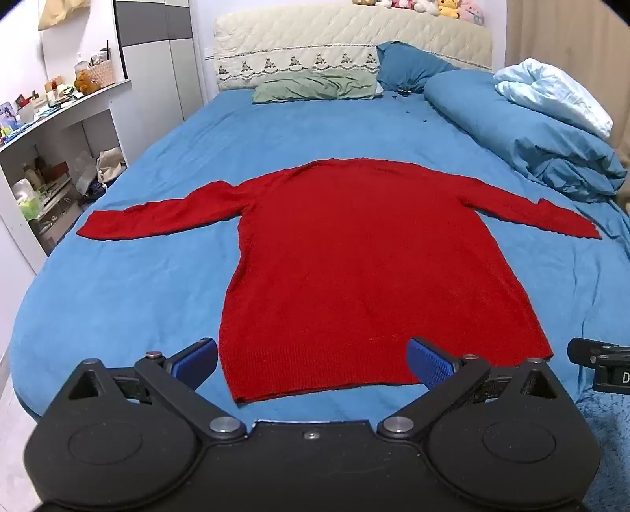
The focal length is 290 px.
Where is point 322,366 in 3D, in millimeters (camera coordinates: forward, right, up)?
(301, 10, -105)

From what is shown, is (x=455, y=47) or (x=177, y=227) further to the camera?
(x=455, y=47)

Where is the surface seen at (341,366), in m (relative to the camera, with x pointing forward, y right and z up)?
(0.300, 0.031, -0.105)

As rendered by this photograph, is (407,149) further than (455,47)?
No

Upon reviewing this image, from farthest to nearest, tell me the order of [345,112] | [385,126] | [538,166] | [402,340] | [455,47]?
[455,47] > [345,112] > [385,126] > [538,166] > [402,340]

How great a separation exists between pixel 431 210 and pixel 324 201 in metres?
0.201

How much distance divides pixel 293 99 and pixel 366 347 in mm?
1285

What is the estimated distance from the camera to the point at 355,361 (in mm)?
304

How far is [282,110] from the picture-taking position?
109.5 cm

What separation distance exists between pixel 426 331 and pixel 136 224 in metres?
0.566

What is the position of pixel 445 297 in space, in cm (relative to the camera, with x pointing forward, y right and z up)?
(35.6, 17.6, -3.8)

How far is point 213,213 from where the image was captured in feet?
1.704

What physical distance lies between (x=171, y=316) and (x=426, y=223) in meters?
0.429

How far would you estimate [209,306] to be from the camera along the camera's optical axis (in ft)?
1.219

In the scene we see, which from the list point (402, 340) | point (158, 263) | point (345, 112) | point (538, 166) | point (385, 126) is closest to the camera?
point (402, 340)

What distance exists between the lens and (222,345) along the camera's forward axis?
1.057 ft

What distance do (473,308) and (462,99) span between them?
878 millimetres

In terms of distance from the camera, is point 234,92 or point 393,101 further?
point 234,92

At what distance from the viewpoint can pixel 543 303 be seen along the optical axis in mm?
337

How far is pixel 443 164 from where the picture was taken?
2.167 feet

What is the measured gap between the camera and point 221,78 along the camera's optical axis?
1.460 metres

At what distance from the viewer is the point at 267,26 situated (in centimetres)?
125.0

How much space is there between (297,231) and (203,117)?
934 mm
